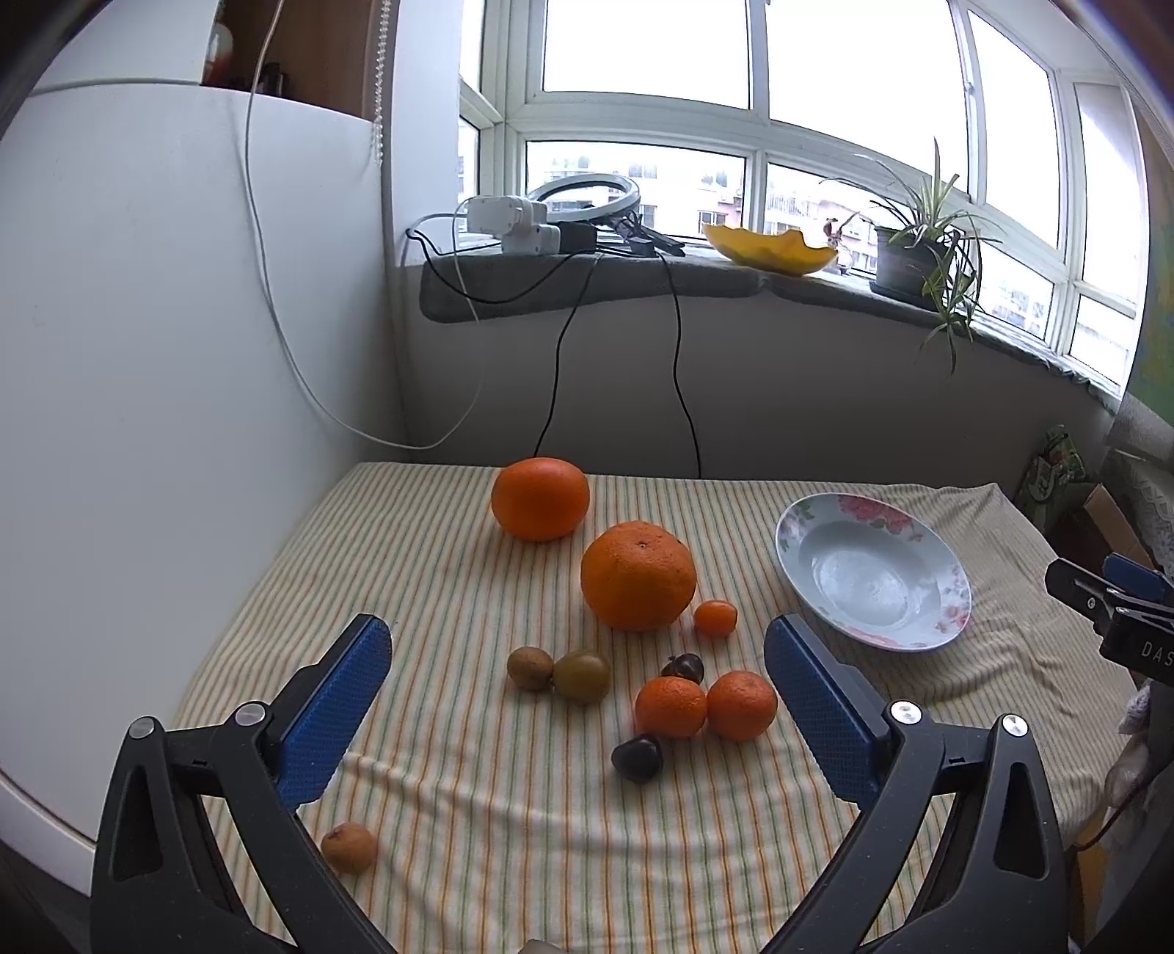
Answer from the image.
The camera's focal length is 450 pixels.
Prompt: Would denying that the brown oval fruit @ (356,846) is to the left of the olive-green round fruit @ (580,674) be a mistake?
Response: Yes

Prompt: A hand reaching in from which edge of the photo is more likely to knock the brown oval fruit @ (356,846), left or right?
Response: Left

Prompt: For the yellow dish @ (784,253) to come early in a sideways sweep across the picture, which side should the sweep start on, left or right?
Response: Right

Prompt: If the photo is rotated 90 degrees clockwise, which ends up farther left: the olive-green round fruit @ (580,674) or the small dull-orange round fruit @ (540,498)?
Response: The olive-green round fruit

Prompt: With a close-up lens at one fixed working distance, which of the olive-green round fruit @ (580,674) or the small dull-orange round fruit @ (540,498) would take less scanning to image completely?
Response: The olive-green round fruit

